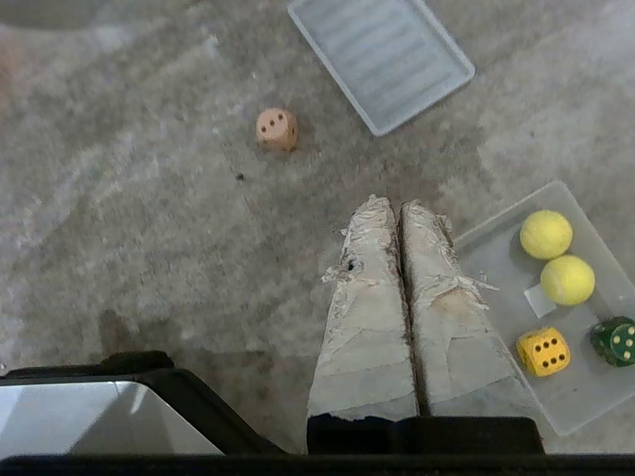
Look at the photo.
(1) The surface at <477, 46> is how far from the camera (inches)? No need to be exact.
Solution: 25 in
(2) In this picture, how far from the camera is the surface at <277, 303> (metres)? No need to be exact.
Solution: 0.63 m
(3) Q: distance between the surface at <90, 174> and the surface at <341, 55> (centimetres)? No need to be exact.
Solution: 44 cm
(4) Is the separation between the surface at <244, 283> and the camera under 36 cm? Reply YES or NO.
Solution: NO
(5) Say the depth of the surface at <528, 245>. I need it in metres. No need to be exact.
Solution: 0.54 m
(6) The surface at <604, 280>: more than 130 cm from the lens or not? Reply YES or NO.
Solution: NO
